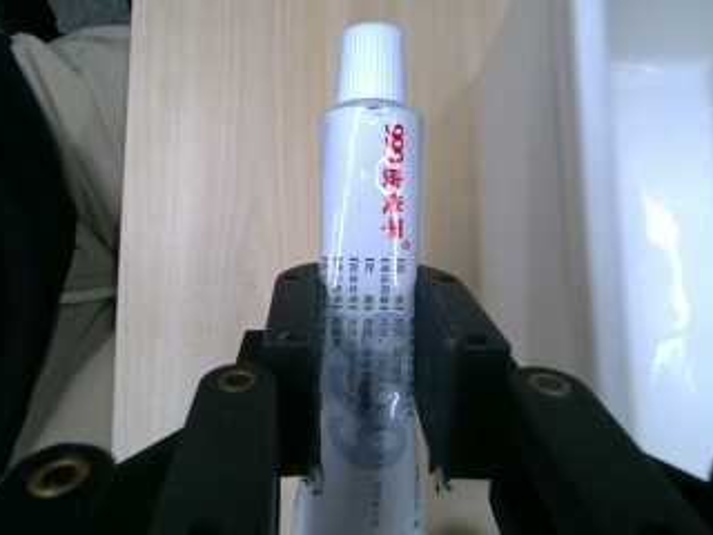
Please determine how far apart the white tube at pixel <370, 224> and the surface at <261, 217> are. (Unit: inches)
6.1

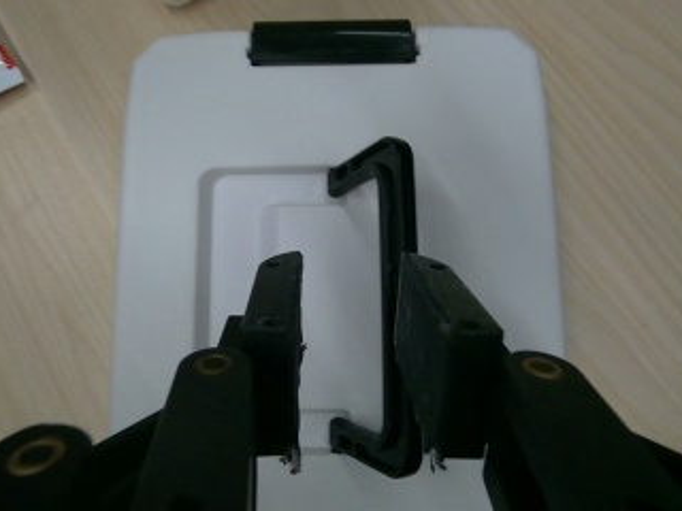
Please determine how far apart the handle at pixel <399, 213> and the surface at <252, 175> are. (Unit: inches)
3.6

